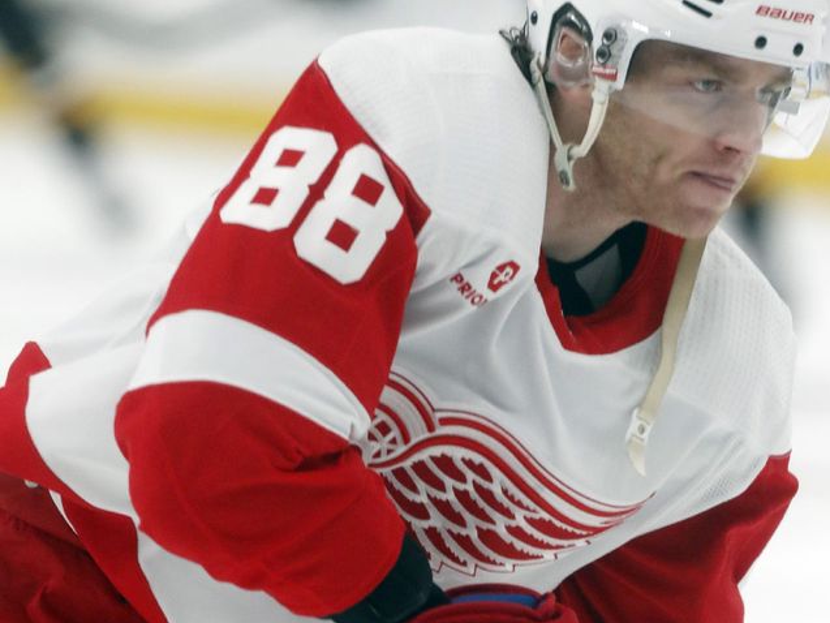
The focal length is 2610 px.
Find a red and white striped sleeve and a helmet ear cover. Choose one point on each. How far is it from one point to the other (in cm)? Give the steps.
Red and white striped sleeve: at (280, 365), depth: about 205.8 cm
Helmet ear cover: at (570, 50), depth: about 232.6 cm
Difference in the image plane: about 36.2 cm
Depth difference = 232.6 - 205.8 = 26.8 cm
Total distance = sqrt(difference in the image plane^2 + depth difference^2) = sqrt(36.2^2 + 26.8^2) = 45.0 cm
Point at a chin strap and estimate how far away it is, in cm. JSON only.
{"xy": [666, 355], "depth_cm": 234.7}
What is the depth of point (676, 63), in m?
2.305
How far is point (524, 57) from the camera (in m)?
2.361
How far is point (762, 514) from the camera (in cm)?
253.9
